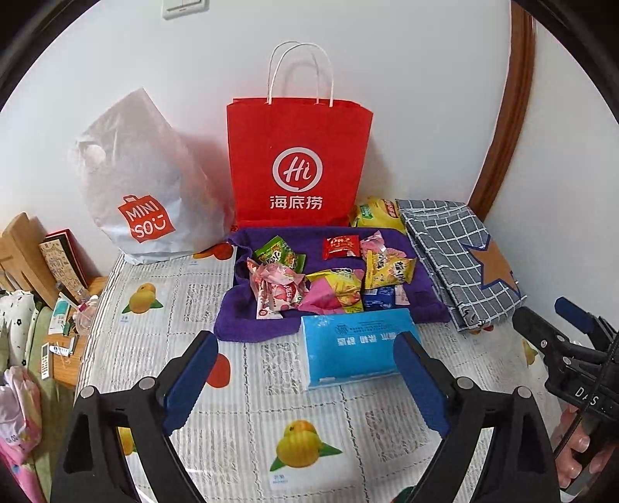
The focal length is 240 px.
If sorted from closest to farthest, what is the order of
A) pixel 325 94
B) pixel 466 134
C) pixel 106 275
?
pixel 325 94, pixel 466 134, pixel 106 275

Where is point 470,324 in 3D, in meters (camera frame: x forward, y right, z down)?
(0.325, 0.279, 0.094)

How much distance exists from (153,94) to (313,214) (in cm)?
42.5

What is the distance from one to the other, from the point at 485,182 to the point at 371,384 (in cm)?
66.0

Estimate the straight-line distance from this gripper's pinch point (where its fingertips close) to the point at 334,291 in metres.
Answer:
0.201

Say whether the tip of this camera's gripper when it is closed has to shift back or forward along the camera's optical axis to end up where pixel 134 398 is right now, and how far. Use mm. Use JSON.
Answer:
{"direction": "back", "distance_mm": 74}

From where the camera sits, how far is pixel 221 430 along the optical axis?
23.1 centimetres

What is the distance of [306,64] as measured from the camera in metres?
0.330

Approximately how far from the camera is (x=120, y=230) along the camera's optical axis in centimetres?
33.8

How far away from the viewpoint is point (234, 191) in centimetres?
39.2

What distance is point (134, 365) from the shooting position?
267mm

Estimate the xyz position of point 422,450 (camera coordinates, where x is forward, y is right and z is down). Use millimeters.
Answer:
(216, 154, 240)

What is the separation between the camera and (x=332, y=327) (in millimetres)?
286

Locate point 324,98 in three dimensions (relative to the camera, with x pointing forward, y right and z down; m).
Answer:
(0.387, 0.038, -0.339)

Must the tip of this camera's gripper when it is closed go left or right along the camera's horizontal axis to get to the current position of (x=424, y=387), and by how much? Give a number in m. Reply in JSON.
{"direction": "right", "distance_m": 0.047}

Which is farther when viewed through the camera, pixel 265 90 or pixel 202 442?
pixel 265 90

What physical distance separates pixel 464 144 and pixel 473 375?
22.55 inches

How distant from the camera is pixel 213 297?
14.63 inches

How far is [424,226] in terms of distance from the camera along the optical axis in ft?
1.643

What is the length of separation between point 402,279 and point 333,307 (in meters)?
0.127

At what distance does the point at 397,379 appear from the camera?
0.297 m

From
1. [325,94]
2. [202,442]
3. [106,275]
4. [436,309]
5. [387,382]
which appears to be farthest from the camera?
[106,275]

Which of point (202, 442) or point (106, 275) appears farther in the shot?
point (106, 275)

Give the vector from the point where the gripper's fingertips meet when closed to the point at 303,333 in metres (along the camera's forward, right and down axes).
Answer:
(0.157, -0.003, 0.045)

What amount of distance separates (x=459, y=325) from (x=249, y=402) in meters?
0.363

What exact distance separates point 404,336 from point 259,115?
346 mm

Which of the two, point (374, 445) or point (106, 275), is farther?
point (106, 275)
